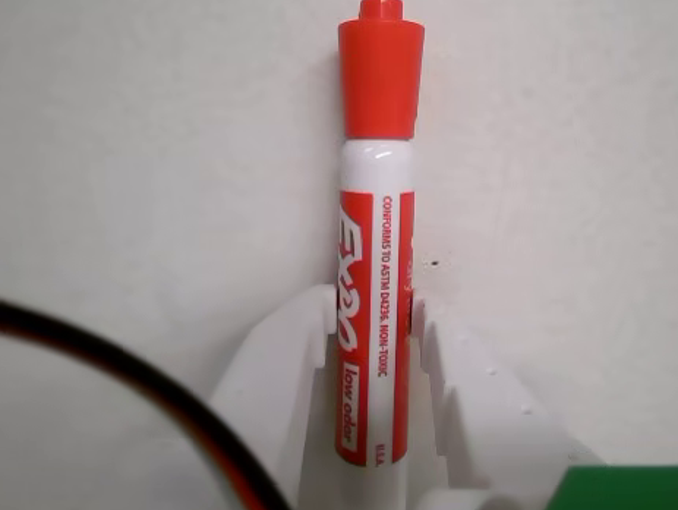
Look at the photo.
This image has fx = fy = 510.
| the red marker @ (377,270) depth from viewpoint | 0.130 metres. |
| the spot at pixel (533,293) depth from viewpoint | 0.141 metres. |
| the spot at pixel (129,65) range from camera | 0.136 metres. |
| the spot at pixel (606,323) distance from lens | 0.142 metres. |
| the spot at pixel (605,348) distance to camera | 0.143 metres. |
